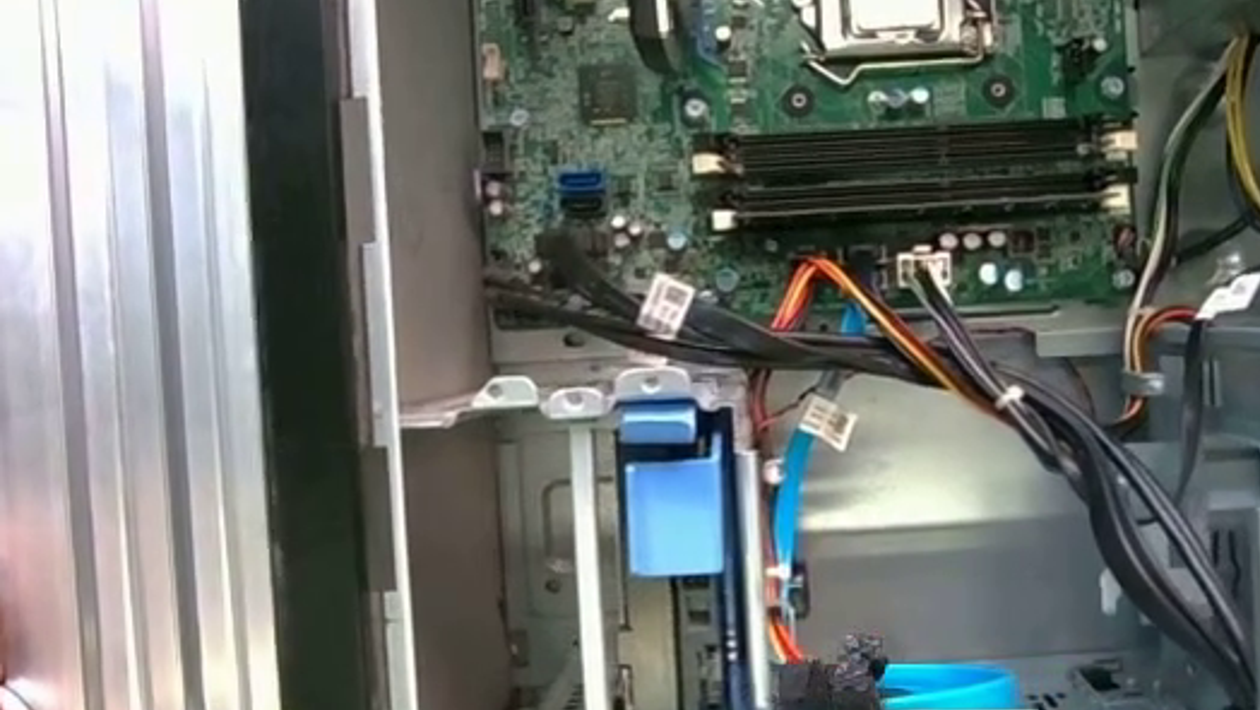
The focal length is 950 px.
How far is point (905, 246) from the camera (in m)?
0.352
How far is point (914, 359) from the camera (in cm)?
30.6
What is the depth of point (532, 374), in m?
0.366
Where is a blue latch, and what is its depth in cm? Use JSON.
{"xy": [676, 475], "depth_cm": 21.8}
